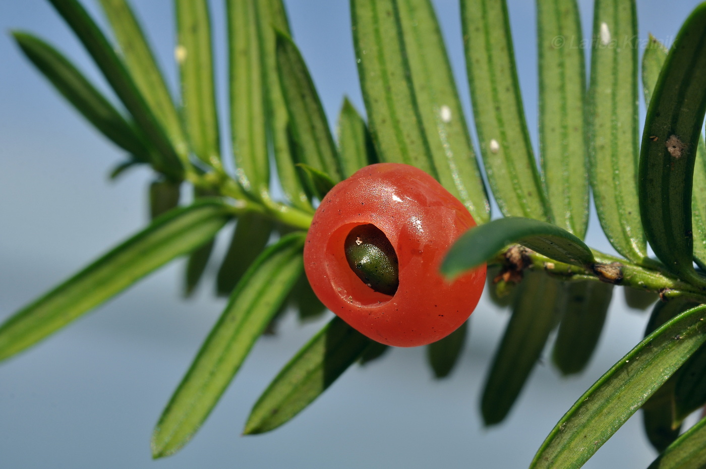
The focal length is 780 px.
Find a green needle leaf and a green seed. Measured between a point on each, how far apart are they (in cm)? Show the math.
Green needle leaf: pixel (228, 342), depth ≈ 5.0 cm
Green seed: pixel (372, 258), depth ≈ 3.9 cm
Offset in the image plane ≈ 1.1 cm
Depth offset = 5.0 − 3.9 = 1.1 cm
Distance = √(offset in the image plane² + depth offset²) = √(1.1² + 1.1²) = 1.6 cm
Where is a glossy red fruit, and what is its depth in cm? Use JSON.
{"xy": [406, 241], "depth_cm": 3.8}
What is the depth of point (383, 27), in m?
0.047
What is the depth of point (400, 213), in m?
0.038
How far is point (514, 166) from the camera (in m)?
0.047
